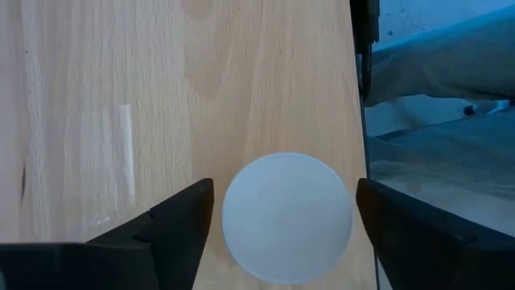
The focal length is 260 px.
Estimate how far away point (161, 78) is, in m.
0.16
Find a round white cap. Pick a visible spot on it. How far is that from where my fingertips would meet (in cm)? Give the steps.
Where the fingertips would meet: at (283, 193), depth ~ 11.0 cm
Round white cap: at (286, 218), depth ~ 8.8 cm
Forward = object depth - fingertip depth = 8.8 - 11.0 = -2.2 cm
Right of the fingertips ~ -0.1 cm
Down from the fingertips ~ 0.5 cm
Distance = sqrt(forward**2 + right**2 + down**2) = sqrt((-2.2)**2 + (-0.1)**2 + 0.5**2) = 2.3 cm
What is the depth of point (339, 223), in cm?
8.9
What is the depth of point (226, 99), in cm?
15.7
